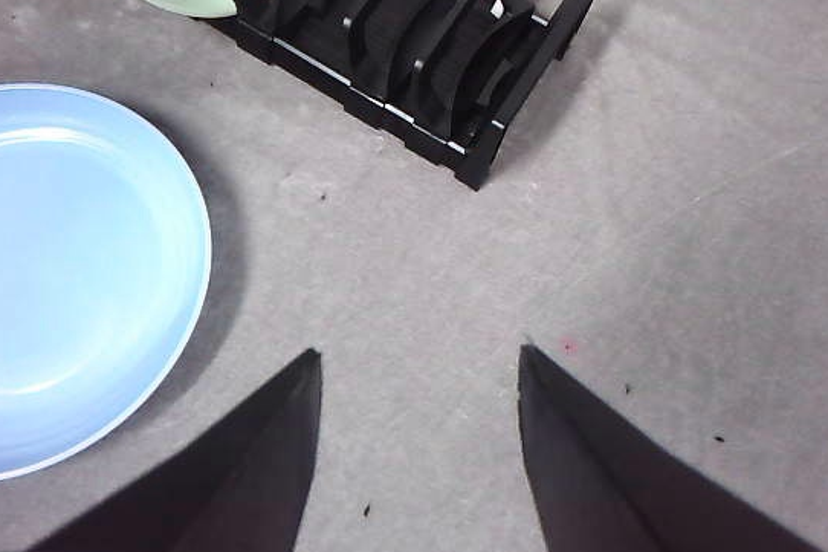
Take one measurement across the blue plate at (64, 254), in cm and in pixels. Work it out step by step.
Physical size ≈ 19.0 cm
Edge pixels: (64, 87), (64, 457)
Size in pixels = 457 − 87 = 370 px
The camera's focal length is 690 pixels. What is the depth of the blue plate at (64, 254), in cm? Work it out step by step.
Depth = focal length × physical size / size in pixels = 690 × 19.0 / 370 = 35.4 cm
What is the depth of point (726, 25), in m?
0.456
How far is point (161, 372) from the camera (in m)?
0.325
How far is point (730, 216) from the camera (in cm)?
40.7
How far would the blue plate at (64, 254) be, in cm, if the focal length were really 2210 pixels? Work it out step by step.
Depth = focal length × physical size / size in pixels = 2210 × 19.0 / 370 = 113.5 cm
